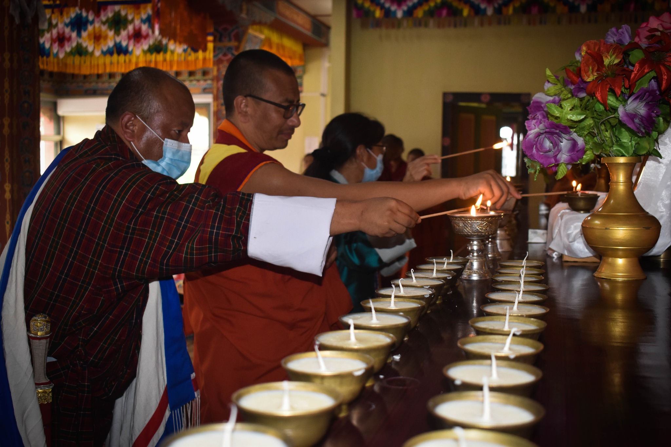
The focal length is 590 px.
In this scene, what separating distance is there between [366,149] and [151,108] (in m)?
1.61

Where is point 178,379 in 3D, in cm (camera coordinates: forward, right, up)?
(167, -44, -44)

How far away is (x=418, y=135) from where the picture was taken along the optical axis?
252 inches

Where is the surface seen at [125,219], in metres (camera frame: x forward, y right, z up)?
(1.19, -0.42, 0.01)

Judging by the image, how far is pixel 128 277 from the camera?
1.23m

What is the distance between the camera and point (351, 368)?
80cm

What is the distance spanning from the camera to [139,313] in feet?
4.65

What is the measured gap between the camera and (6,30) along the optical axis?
3.84 meters

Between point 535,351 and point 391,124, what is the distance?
5.72 metres

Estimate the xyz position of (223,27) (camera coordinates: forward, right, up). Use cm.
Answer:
(669, -127, 222)

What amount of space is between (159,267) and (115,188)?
193mm

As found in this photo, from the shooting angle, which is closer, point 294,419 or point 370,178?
point 294,419

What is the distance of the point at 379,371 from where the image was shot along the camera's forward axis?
0.92 meters

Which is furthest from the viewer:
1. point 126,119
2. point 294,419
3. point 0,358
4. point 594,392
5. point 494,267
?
point 494,267

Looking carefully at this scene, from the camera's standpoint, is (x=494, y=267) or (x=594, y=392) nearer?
(x=594, y=392)

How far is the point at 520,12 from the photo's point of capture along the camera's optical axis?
569 centimetres

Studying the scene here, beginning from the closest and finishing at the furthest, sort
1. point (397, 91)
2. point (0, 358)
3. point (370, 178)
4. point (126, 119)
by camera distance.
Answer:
point (0, 358), point (126, 119), point (370, 178), point (397, 91)

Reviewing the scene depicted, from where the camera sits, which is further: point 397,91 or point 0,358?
point 397,91

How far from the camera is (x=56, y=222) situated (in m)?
1.28

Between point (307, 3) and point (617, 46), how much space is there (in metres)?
6.71

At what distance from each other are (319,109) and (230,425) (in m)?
9.40

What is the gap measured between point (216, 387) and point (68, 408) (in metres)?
0.39

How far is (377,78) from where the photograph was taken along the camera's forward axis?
20.9 ft
